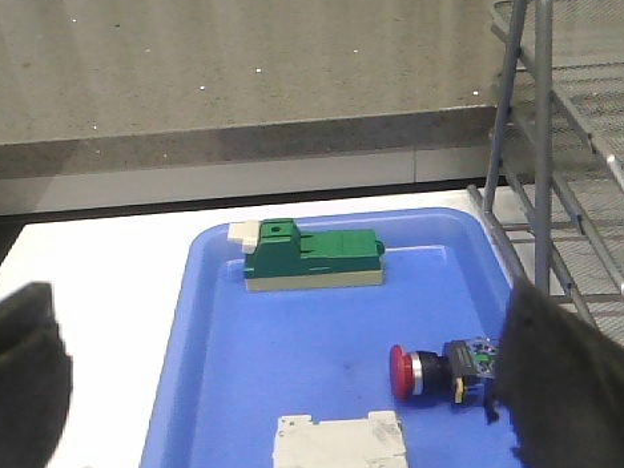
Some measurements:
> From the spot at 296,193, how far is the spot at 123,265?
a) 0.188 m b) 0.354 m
a) 0.188 m
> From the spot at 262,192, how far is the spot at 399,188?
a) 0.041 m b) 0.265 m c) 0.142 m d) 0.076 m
c) 0.142 m
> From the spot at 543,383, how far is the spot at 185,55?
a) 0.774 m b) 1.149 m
a) 0.774 m
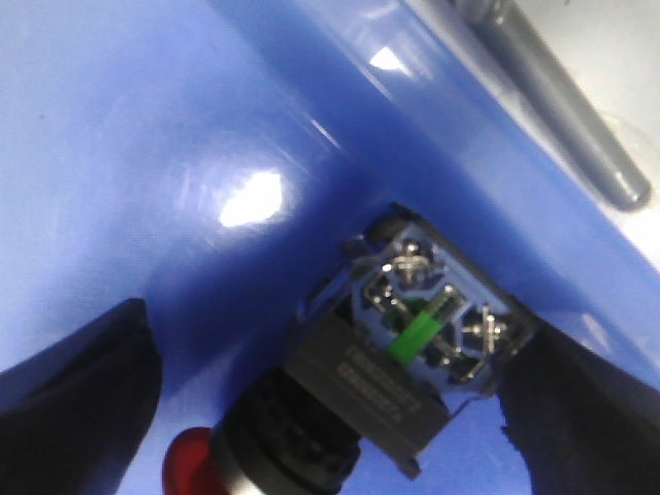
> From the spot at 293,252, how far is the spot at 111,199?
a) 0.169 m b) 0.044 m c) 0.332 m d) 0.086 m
b) 0.044 m
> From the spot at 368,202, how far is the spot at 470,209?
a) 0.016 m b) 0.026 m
b) 0.026 m
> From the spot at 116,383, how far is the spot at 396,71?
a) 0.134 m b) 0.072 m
b) 0.072 m
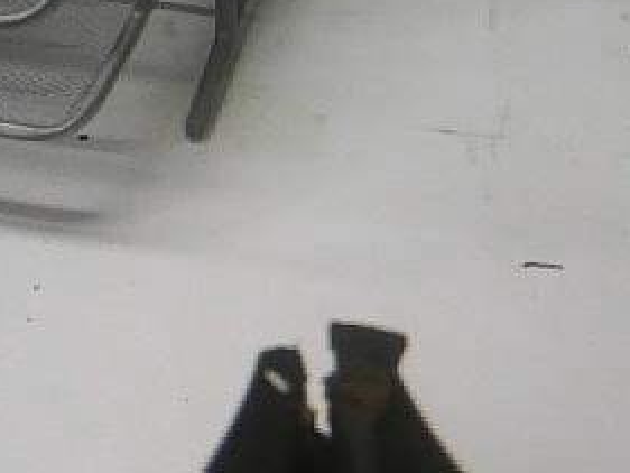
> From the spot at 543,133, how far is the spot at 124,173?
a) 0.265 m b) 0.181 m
b) 0.181 m
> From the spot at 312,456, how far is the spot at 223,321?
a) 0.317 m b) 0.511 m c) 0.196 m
a) 0.317 m
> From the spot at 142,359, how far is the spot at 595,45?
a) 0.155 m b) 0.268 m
b) 0.268 m
